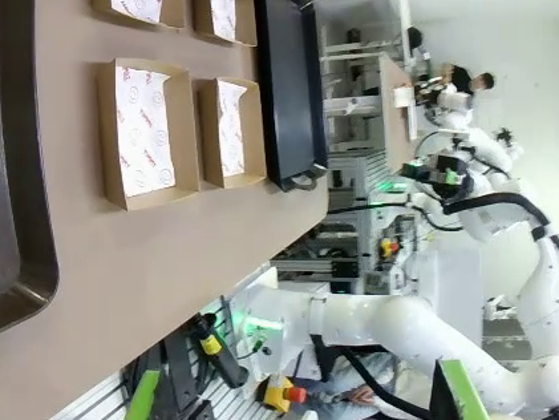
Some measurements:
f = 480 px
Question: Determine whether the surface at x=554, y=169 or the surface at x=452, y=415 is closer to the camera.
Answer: Going with the surface at x=452, y=415.

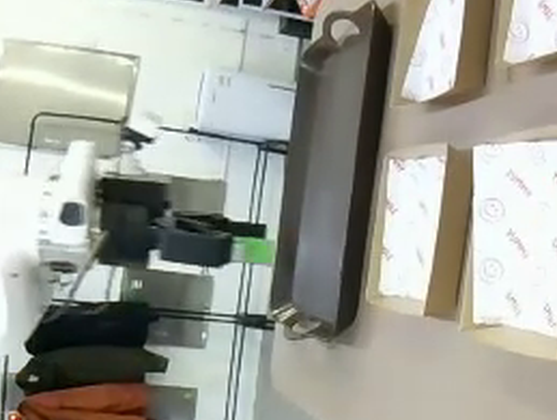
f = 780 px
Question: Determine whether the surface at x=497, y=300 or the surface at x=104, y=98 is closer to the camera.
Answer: Going with the surface at x=497, y=300.

